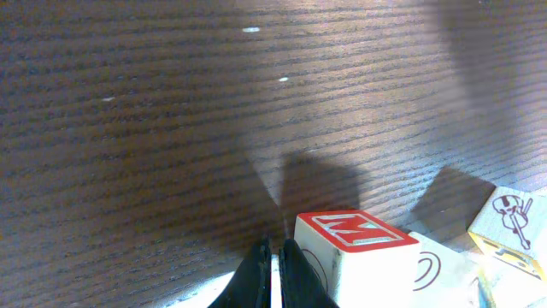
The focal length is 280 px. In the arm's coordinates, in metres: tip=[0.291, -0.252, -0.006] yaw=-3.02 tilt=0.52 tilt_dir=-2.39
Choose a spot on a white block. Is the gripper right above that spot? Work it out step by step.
White block: pixel (508, 229)
Where the gripper would land: (267, 246)
Offset right in the image ≈ 0.119 m
Offset up in the image ≈ -0.008 m, ignoring height (the point only appears above the landing spot because of the viewpoint)
Image right, in the arm's axes = (cos(yaw), sin(yaw)) = (cos(-3.02), sin(-3.02)) = (-0.993, -0.121)
Image up, in the arm's axes = (-sin(yaw), cos(yaw)) = (0.121, -0.993)
Move = offset right × image right + offset up × image up = 0.119 × (-0.993, -0.121) + (-0.008) × (0.121, -0.993) = (-0.119, -0.006) m
New position = tip + move = (0.291, -0.252) + (-0.119, -0.006) = (0.172, -0.258) m
Length of the move = √((-0.119)² + (-0.006)²) = 0.119 m
Lined up (within 0.02 m)? 0.119 ≥ 0.02, so no
